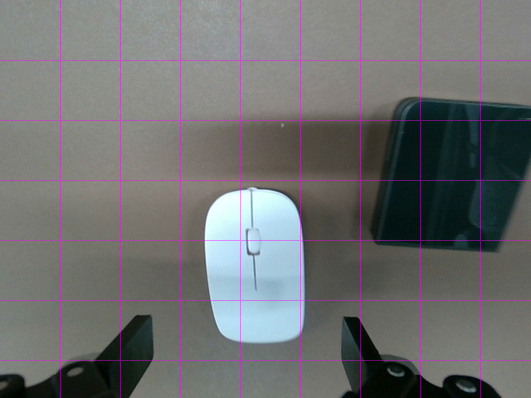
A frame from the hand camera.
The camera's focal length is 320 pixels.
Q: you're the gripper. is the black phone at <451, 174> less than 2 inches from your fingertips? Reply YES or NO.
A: NO.
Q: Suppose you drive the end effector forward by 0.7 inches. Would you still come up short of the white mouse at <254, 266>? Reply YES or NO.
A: YES.
